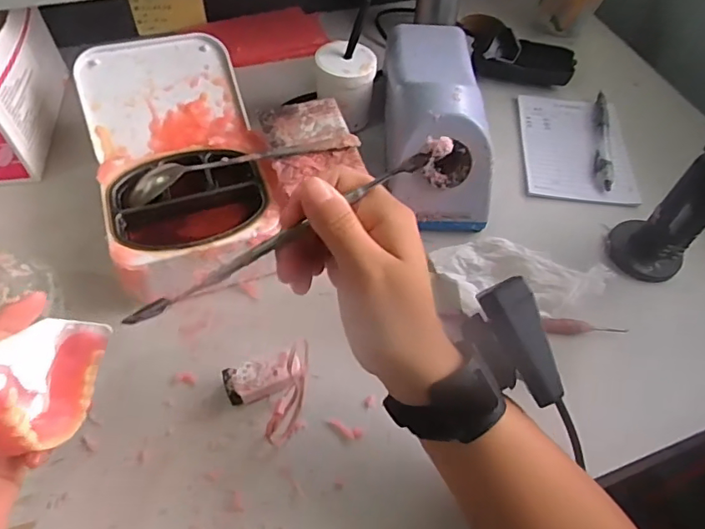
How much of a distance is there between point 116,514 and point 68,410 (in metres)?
0.084

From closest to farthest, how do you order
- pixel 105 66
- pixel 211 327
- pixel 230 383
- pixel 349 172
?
pixel 349 172 < pixel 230 383 < pixel 211 327 < pixel 105 66

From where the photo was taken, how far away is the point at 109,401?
35.4 cm

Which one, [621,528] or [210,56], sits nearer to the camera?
[621,528]

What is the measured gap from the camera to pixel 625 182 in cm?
45.9

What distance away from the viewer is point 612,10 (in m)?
0.730

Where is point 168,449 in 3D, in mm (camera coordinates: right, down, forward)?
(-117, 118, 340)

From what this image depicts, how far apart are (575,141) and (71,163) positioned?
47.3cm

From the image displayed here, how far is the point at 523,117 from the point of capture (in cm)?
51.7

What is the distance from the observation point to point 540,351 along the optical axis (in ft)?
0.895

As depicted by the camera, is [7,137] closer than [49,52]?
Yes

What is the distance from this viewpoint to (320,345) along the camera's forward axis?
384 mm

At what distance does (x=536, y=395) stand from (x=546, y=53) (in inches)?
15.73

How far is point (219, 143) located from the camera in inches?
16.48

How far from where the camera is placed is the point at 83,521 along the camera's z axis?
317 mm

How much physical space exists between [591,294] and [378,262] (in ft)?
0.670

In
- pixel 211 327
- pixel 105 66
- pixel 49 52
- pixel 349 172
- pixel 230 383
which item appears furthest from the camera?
pixel 49 52

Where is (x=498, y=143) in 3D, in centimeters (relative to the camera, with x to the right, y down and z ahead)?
(14.5, -11.9, 50.6)

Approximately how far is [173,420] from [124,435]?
0.030 meters

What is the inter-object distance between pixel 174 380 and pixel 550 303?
0.877 ft

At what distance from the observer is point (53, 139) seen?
498 millimetres

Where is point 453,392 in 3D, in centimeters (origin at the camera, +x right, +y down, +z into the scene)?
(5.2, 6.5, 26.1)

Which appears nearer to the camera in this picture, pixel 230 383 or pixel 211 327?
pixel 230 383
